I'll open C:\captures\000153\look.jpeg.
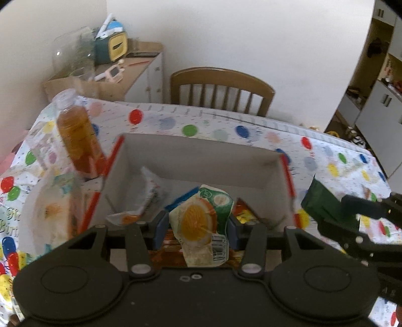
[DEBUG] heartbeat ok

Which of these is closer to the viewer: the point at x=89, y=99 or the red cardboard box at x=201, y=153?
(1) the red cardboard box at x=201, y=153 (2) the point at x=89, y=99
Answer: (1)
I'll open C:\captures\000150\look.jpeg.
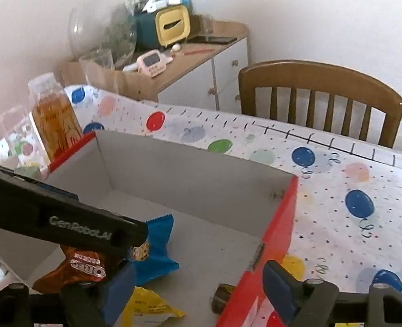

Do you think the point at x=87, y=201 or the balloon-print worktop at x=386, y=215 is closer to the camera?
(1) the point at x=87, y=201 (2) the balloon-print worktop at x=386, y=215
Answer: (2)
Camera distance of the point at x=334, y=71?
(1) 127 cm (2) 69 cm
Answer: (2)
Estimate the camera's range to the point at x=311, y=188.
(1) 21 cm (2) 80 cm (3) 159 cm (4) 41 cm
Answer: (4)
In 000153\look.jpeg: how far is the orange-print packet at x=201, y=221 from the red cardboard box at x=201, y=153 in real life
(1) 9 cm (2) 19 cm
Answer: (2)
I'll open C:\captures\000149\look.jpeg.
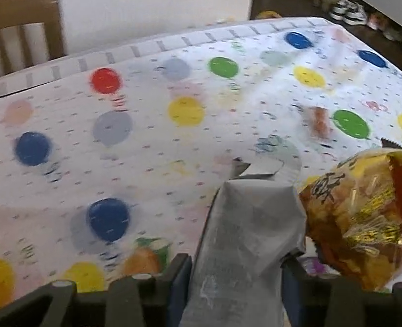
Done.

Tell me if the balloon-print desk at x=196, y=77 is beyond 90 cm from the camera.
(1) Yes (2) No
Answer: (2)
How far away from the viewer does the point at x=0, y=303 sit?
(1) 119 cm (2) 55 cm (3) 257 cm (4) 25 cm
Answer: (4)
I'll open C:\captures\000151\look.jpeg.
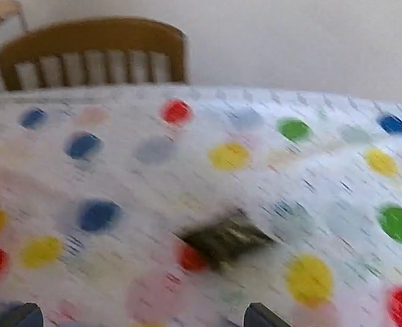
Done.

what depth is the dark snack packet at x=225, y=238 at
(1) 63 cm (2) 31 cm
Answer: (2)
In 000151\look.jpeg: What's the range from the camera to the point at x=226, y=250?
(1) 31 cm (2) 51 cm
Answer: (1)
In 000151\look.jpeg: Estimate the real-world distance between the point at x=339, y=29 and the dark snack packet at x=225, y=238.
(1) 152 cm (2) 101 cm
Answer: (2)
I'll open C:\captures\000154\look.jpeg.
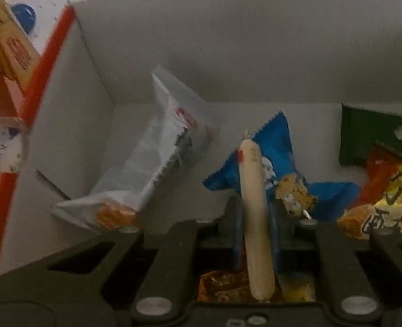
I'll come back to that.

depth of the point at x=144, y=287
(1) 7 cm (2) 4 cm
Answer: (1)
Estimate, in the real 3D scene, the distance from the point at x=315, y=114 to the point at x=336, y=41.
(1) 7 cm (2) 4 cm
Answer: (1)
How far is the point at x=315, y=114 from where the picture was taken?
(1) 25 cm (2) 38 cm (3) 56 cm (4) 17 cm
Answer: (1)
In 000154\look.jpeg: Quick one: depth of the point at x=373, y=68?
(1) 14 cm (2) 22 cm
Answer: (2)
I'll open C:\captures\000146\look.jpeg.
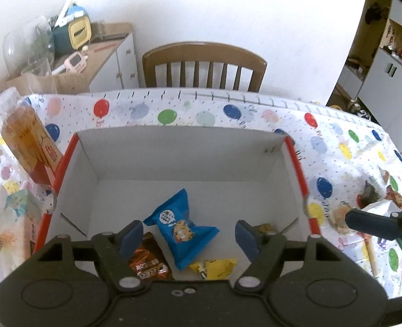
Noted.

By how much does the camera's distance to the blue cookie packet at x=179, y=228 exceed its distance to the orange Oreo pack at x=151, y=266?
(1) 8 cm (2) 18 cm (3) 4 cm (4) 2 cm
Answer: (3)
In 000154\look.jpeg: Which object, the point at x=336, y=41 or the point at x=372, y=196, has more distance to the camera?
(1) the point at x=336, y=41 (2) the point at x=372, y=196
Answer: (1)
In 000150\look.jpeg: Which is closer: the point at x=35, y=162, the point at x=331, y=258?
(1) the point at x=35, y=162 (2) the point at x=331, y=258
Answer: (2)
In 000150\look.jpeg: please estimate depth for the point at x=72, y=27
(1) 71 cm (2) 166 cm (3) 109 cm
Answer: (1)
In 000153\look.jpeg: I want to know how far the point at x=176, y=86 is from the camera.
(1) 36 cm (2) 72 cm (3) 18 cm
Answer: (2)
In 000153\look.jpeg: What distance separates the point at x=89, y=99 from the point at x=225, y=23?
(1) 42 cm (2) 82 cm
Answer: (2)
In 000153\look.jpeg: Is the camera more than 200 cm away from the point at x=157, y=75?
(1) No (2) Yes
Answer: (1)
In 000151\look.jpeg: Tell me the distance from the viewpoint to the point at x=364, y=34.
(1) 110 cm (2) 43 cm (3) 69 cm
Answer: (1)
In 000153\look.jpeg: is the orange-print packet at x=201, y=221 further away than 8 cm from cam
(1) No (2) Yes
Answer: (2)
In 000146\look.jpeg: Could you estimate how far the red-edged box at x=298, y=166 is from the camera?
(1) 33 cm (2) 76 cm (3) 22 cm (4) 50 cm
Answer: (3)
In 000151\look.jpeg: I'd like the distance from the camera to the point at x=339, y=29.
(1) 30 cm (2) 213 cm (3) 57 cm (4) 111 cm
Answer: (4)
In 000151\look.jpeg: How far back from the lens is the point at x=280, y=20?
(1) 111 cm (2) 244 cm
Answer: (1)
